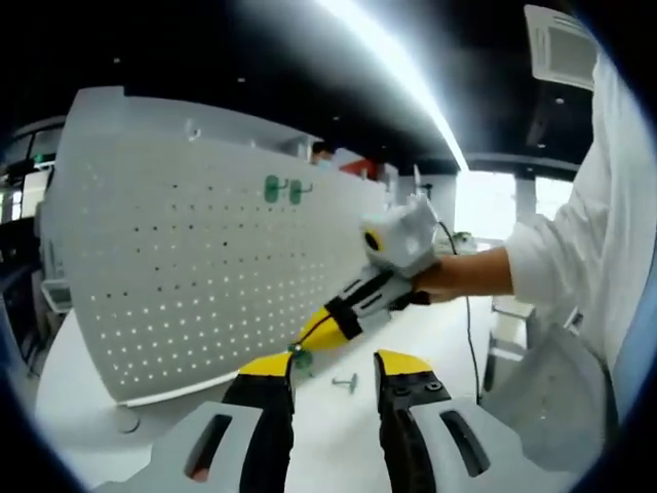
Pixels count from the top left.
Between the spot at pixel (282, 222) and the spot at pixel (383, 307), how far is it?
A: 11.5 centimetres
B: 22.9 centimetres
B
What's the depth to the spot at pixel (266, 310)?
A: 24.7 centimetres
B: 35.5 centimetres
B
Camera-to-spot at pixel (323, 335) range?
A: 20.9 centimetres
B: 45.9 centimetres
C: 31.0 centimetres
A
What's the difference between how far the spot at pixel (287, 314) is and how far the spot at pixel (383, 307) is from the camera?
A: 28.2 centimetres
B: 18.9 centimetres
B
